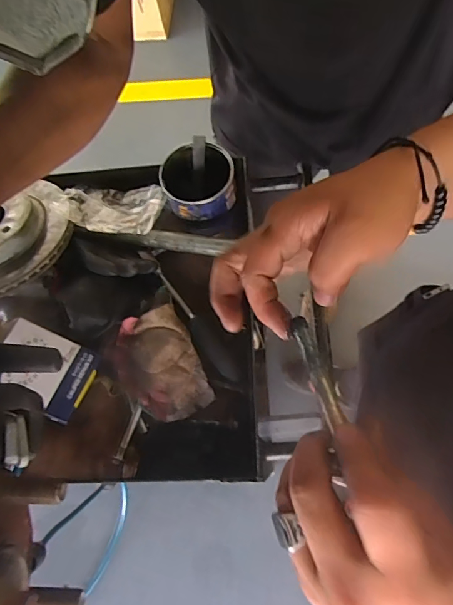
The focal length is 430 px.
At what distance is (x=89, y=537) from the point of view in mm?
1238

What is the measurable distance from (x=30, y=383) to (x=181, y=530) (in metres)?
0.859

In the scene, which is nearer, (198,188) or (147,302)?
(147,302)

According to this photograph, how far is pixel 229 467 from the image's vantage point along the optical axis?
1.687 ft

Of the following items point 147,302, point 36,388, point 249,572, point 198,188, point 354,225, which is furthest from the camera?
point 249,572

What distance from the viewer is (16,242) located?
58.0 centimetres

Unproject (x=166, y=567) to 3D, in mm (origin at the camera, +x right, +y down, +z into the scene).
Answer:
(-165, 722, 1184)

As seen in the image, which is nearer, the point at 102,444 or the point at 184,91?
the point at 102,444

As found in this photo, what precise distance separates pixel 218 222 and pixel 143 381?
24.7 centimetres

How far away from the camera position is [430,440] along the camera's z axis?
283 mm

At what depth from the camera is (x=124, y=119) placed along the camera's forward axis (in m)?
1.839

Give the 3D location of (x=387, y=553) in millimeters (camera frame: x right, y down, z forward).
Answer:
(66, 103, 177)

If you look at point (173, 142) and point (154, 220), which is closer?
point (154, 220)

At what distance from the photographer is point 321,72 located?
0.525 m

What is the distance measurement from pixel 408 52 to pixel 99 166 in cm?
156.7

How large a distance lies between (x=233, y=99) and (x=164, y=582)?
3.949 feet

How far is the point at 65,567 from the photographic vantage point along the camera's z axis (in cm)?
120.3

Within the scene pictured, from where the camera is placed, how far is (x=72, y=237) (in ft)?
2.042

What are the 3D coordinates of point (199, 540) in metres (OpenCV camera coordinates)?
(-0.075, 0.653, 1.191)

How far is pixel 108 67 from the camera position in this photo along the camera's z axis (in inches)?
17.14

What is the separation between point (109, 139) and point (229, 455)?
1676 mm

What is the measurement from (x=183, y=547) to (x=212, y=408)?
2.714 feet

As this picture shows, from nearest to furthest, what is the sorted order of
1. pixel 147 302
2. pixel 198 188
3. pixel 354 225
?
pixel 354 225 < pixel 147 302 < pixel 198 188
